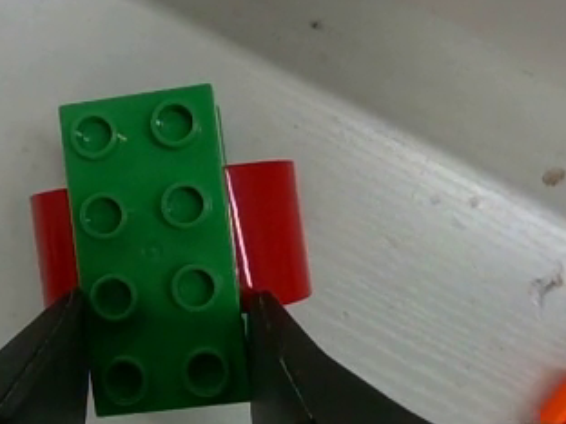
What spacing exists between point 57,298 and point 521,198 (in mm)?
115

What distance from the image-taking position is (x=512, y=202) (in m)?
0.19

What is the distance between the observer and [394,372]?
185 millimetres

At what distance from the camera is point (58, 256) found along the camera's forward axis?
14.7 cm

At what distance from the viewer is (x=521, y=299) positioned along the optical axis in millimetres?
186

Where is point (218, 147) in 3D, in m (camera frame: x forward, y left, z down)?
(0.138, 0.013, -0.012)

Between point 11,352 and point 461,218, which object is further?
point 461,218

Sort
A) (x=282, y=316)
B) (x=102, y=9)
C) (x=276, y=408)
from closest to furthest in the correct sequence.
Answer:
(x=276, y=408)
(x=282, y=316)
(x=102, y=9)

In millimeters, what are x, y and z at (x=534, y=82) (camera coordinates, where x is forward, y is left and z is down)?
(186, -62, -32)

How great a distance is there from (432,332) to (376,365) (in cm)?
1.6

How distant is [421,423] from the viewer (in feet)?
0.28

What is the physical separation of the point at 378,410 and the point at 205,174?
6.4cm

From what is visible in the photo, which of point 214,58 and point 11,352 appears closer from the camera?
point 11,352

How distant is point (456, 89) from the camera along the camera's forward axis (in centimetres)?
18.5

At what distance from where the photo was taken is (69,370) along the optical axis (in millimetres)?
117

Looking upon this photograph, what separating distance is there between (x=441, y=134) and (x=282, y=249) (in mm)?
58

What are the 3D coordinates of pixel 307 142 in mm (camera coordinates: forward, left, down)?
(184, -6, -18)

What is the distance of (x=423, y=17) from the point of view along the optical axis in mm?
183

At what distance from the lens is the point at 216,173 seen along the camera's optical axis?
0.451 ft

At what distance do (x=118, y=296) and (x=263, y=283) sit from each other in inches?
1.22

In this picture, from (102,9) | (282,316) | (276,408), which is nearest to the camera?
(276,408)

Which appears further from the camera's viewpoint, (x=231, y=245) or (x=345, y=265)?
(x=345, y=265)

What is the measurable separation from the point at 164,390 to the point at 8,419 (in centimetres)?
5.7
